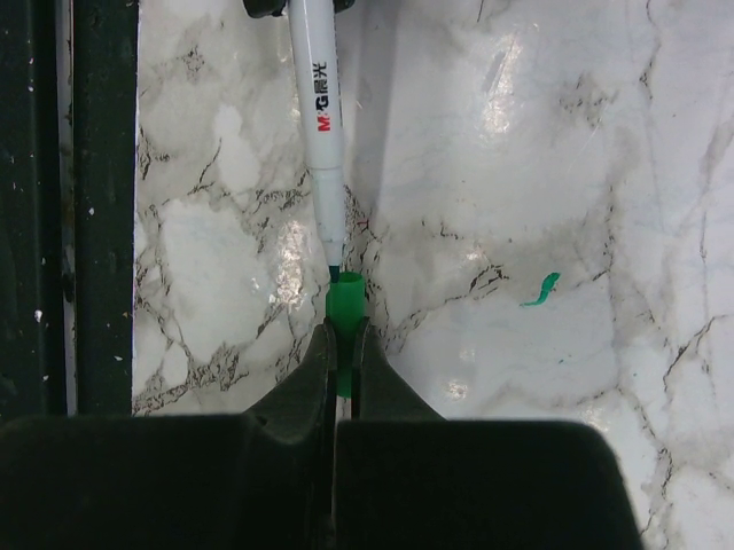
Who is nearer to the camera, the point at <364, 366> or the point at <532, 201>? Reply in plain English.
Of the point at <532, 201> and the point at <364, 366>, the one nearer the lens is the point at <364, 366>.

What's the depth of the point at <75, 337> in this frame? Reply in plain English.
In camera coordinates, the point at <75, 337> has a depth of 17.7cm.

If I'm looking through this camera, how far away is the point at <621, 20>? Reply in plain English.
The distance from the camera to the point at <621, 20> is 12.9cm.

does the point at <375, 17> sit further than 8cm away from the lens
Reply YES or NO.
YES

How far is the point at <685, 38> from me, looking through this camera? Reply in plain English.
The point at <685, 38> has a depth from the camera of 12.8cm.

